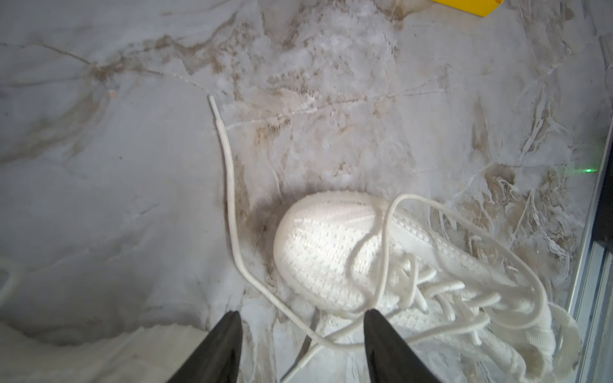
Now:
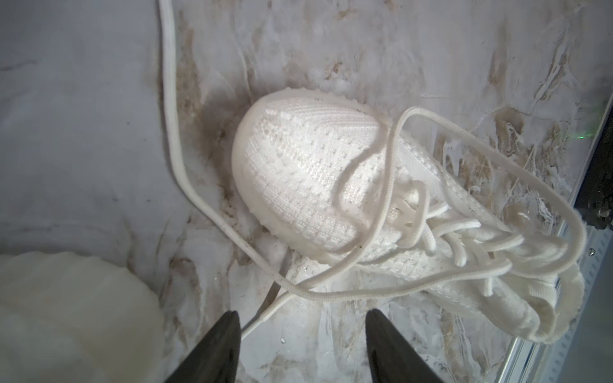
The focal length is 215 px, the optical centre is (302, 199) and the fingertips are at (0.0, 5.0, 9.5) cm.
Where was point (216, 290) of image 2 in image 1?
[264, 344]
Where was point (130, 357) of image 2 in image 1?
out of view
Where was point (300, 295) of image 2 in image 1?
[328, 346]
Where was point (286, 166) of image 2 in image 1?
[311, 254]
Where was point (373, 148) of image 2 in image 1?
[372, 232]
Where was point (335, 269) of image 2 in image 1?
[353, 325]
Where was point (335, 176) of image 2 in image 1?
[346, 255]
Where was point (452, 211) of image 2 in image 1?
[442, 273]
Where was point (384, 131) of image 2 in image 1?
[380, 217]
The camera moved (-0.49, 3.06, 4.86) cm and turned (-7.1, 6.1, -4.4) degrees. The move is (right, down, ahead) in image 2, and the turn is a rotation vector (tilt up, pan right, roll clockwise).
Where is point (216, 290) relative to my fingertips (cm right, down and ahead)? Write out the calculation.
Same point in image 1: (264, 344)
Lens distortion: small
With the camera's turn undone = (264, 344) rotated by (7.1, -6.1, 4.4) degrees = (234, 307)
Disparity in x = 234 − 216 = 18 px
Pixels from centre = 234 − 302 = -68 px
Depth = (focal length × move right − pixels from centre × move ahead) ÷ disparity = (215 × (-0.49) − (-68) × 4.86) ÷ 18 = (-105.35 − (-330.48)) ÷ 18 = 225.13 ÷ 18 = 12.5 cm
Right of the camera ≈ -5.0 cm
Down from the camera ≈ 5.0 cm
Offset = (right, down, depth) − fingertips = (-5.0, 5.0, 12.5) − (0.0, 5.0, 9.5) = (-5.0, 0.0, 3.0) cm
Would the fingertips close on that exact spot? no
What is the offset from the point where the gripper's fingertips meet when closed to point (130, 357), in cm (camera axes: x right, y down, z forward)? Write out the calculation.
Same point in image 1: out of view, so can't triangulate
Depth by eye ≈ 8.2 cm
Right of the camera ≈ -6.6 cm
Down from the camera ≈ 5.7 cm
Offset = (right, down, depth) − fingertips = (-6.6, 5.7, 8.2) − (0.0, 5.0, 9.5) = (-6.6, 0.7, -1.3) cm
Would the fingertips close on that exact spot? no
